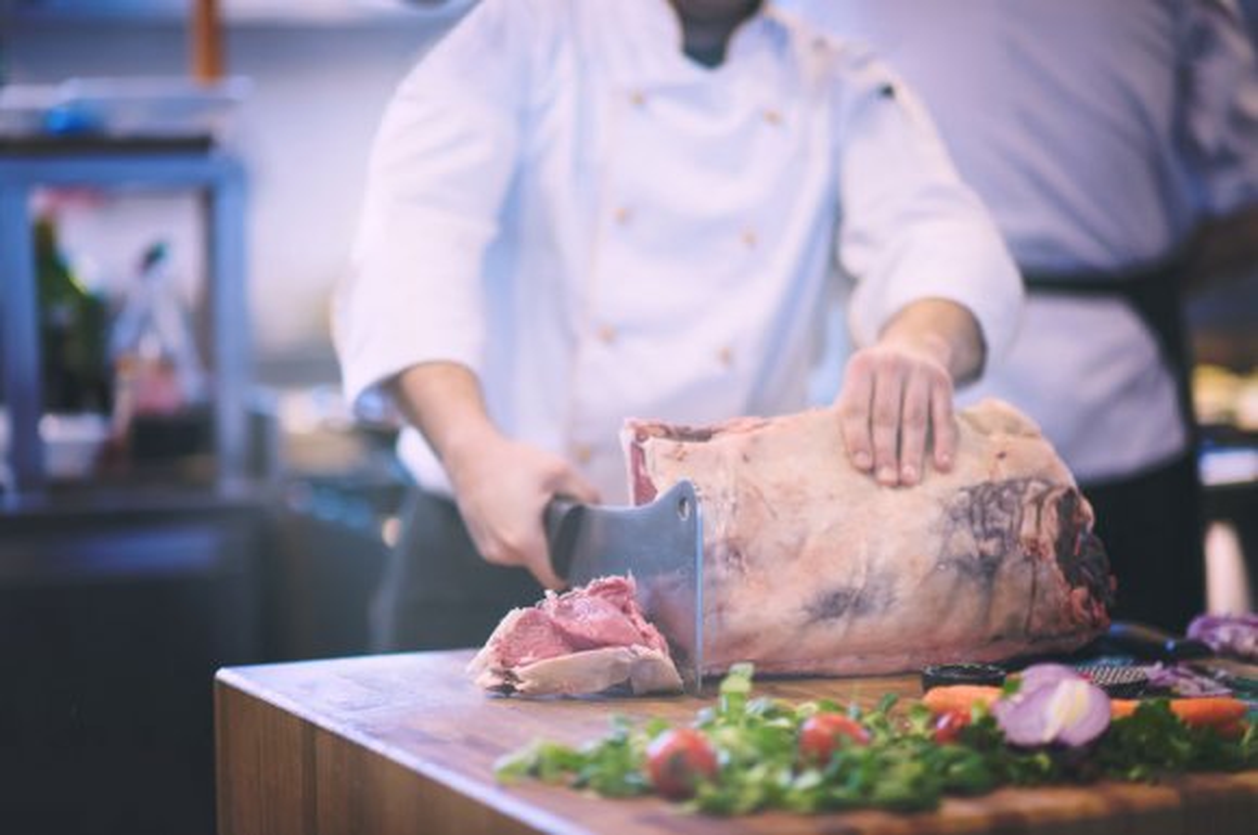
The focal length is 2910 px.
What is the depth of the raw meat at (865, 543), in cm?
214.2
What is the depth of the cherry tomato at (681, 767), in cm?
170.4
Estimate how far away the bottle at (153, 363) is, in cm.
391.7
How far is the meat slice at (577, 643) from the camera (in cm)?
202.5
